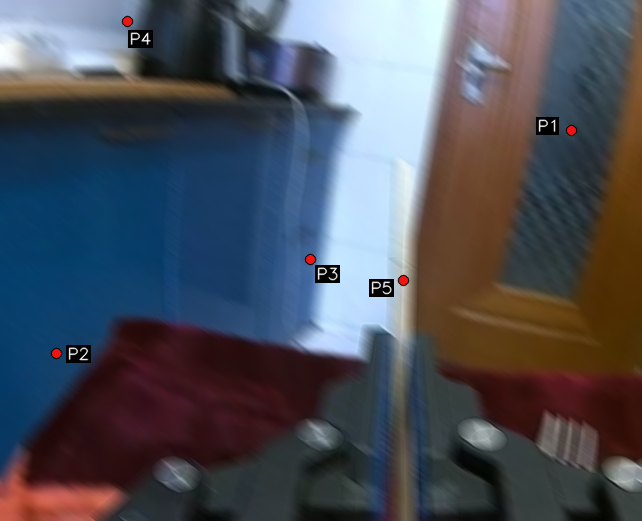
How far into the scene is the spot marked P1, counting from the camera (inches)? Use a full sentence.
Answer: Measured from the camera, the spot marked P1 is 45.2 inches away.
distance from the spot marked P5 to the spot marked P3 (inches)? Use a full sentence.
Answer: The segment joining the spot marked P5 and the spot marked P3 has a length of 53.8 inches.
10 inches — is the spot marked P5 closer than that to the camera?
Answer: Yep.
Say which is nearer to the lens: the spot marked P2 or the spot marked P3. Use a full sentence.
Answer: Depth-wise, of the spot marked P2 and the spot marked P3, the nearer is the spot marked P2.
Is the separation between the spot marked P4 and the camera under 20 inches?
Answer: Nope.
